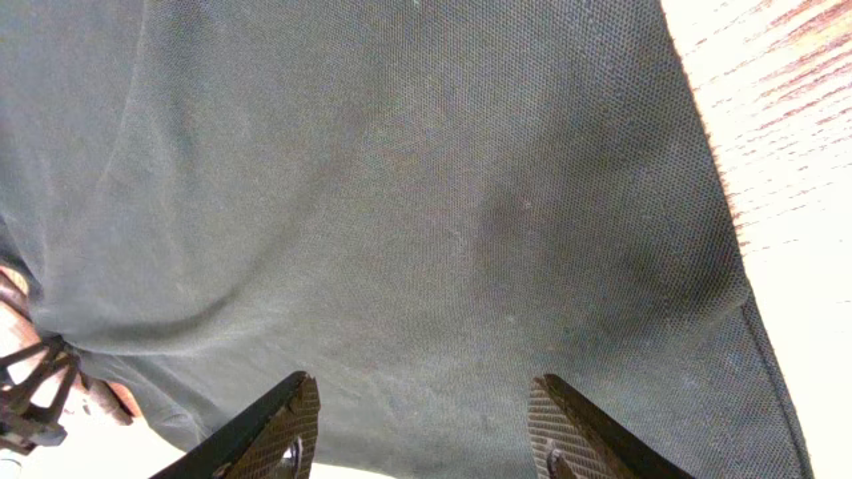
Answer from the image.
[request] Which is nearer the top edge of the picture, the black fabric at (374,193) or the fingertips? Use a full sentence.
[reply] The black fabric at (374,193) is closer to the top edge than the fingertips.
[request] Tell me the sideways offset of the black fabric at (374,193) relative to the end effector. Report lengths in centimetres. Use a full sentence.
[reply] The side offset from the fingertips to the black fabric at (374,193) works out to 1.9 centimetres to the left.
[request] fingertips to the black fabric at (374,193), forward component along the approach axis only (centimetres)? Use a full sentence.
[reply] The gripper's remaining advance to be level with the black fabric at (374,193) is 8.6 centimetres.
